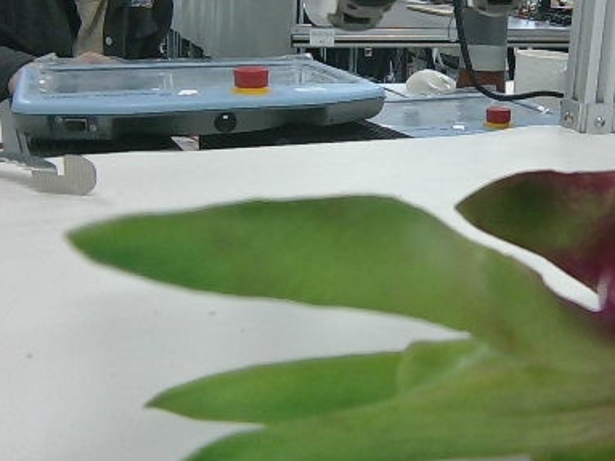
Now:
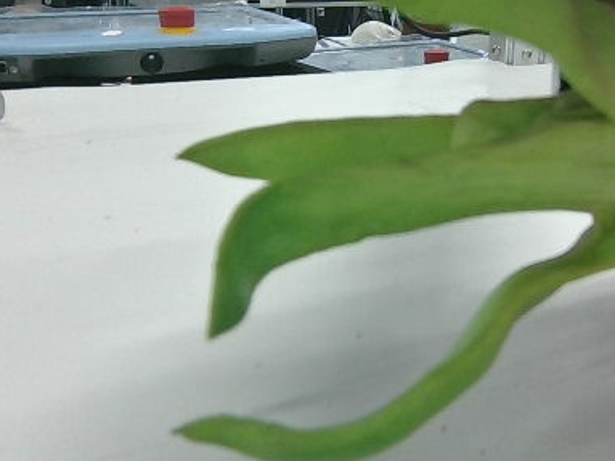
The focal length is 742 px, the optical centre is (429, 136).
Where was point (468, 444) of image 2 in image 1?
out of view
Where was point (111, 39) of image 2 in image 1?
[188, 99]
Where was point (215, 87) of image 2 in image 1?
[293, 154]
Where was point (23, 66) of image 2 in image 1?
[102, 124]
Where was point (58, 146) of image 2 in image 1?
hidden
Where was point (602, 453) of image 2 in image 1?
out of view
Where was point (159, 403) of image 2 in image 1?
out of view
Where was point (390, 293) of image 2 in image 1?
hidden
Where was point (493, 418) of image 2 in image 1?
out of view
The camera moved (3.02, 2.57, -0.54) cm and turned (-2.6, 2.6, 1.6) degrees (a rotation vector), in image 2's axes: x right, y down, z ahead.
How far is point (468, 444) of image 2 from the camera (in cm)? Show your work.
Same point in image 1: out of view, so can't triangulate
Depth by eye ~ 16.5 cm
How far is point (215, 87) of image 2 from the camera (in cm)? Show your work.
Same point in image 1: (293, 154)
Lens distortion: small
With the camera's turn undone = (293, 154) rotated by (2.6, -2.6, -1.6) degrees = (258, 125)
Disparity in x = 258 - 215 = 43 px
Pixels from centre = 258 - 429 = -171 px
Depth = (focal length * move right - pixels from centre * move ahead) / disparity = (742 * 3.02 - (-171) * (-0.54)) / 43 = (2240.84 - 92.34) / 43 = 2148.5 / 43 = 50.0 cm
